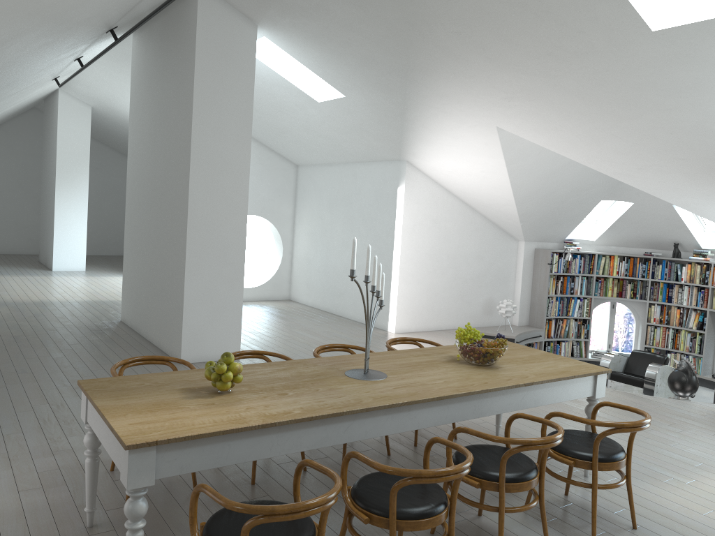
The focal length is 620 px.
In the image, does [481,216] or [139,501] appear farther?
[481,216]

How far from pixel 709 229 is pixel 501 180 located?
431 centimetres

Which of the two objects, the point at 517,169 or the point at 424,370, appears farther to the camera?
the point at 517,169

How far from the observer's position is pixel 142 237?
820 centimetres

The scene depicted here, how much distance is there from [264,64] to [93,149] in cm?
1224

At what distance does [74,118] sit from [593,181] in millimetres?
11349

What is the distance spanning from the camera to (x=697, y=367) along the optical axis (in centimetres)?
1030

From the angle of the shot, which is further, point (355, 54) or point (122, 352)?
point (122, 352)

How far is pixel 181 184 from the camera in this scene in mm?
6924

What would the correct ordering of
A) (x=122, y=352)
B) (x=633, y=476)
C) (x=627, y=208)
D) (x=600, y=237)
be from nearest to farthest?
(x=633, y=476)
(x=122, y=352)
(x=627, y=208)
(x=600, y=237)

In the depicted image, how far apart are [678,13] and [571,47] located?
2.89 ft

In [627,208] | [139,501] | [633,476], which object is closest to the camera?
[139,501]

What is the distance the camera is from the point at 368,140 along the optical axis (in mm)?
9086

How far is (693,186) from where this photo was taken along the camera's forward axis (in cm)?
647

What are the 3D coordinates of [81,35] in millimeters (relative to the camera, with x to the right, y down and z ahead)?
(-2600, -2011, 5828)

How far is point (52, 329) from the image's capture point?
8181 mm

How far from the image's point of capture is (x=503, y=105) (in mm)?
6462

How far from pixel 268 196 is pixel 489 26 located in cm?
705

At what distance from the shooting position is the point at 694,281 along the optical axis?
33.8 feet

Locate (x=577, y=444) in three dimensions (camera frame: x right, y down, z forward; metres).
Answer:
(1.32, 1.17, 3.73)

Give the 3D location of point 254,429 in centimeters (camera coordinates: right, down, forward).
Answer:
(-47, 83, 284)

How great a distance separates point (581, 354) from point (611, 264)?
1.67 meters

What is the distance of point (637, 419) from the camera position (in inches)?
233
